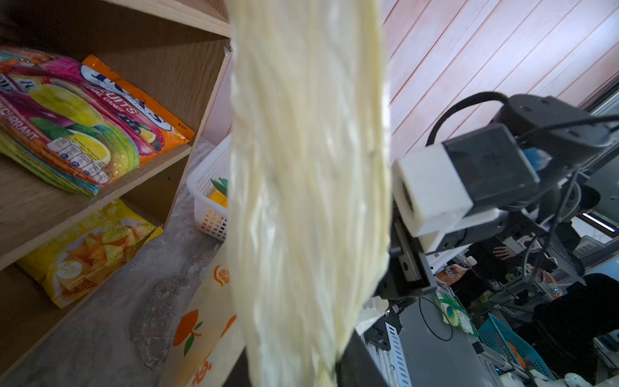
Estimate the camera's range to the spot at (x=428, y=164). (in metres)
0.095 metres
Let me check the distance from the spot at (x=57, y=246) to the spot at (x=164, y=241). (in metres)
0.132 metres
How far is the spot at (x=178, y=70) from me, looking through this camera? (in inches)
10.3 inches
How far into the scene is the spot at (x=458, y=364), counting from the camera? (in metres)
0.611 metres
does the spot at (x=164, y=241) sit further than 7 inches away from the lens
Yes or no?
Yes
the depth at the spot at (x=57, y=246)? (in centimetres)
25.3 centimetres
